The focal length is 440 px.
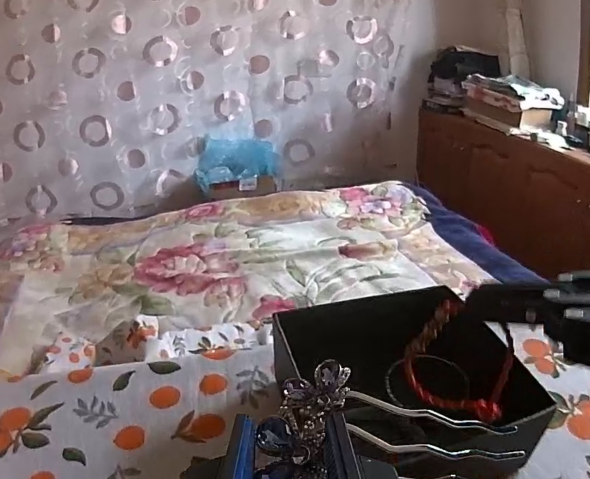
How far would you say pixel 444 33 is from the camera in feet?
6.693

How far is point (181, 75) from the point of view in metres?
1.818

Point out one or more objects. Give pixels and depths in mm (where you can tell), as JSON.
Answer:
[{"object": "red cord bracelet", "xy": [431, 359]}, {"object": "blue jewelled flower hair comb", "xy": [302, 466], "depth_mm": 113}, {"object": "black open box", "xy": [312, 334], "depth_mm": 270}, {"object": "floral quilt", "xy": [219, 255], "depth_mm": 1113}]

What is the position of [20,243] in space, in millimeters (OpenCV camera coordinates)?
(-810, -21, 1112)

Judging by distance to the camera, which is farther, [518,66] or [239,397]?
[518,66]

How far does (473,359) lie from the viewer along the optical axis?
26.0 centimetres

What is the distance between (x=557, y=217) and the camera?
4.593 feet

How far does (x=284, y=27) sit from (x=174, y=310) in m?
1.518

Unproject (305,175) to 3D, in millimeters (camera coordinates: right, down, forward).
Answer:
(52, -318, 2132)

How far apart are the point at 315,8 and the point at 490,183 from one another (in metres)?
1.114

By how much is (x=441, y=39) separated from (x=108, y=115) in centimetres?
168.0

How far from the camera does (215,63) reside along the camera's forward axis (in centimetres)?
184.9

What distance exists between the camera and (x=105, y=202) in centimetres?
190.8

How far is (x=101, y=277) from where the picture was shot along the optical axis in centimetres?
103.1

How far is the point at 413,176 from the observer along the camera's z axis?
90.52 inches

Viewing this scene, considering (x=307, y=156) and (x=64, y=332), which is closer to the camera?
(x=64, y=332)

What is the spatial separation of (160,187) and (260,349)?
179.2 cm

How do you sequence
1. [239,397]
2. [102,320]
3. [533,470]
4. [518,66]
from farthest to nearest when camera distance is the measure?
[518,66], [102,320], [239,397], [533,470]
